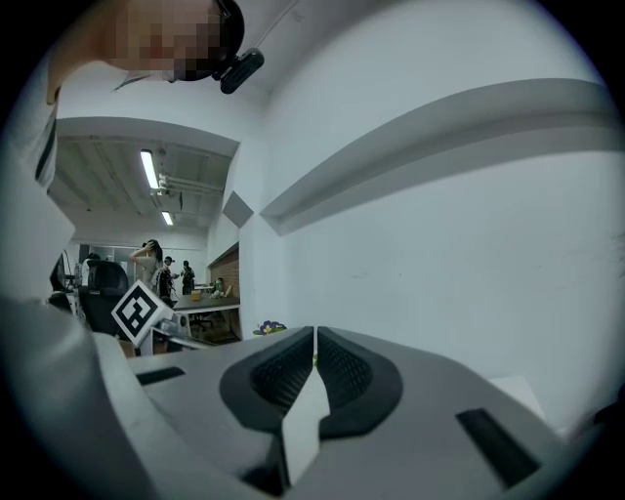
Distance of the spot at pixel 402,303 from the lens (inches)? Approximately 17.2 inches
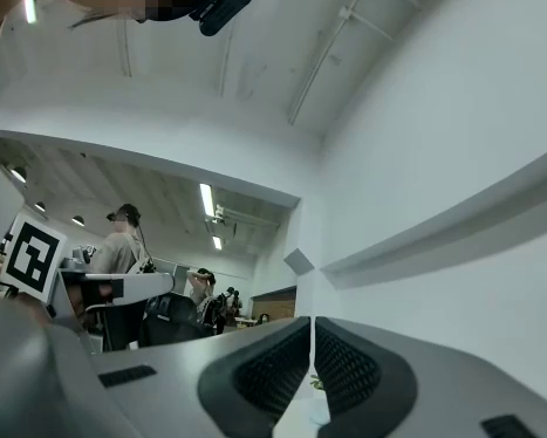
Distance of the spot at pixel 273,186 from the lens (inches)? Approximately 65.4 inches
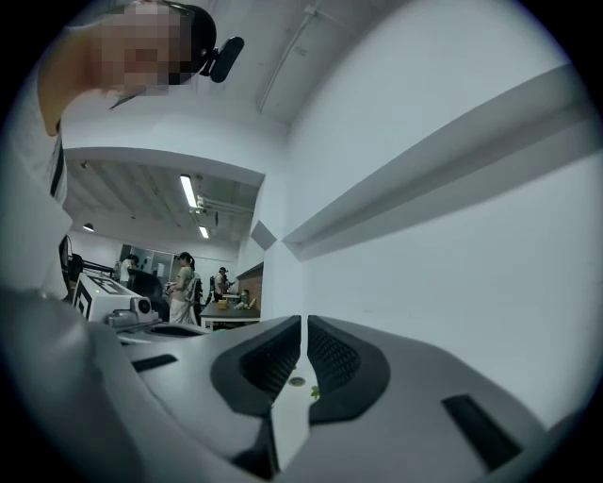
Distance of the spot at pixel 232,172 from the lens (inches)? Approximately 48.6 inches
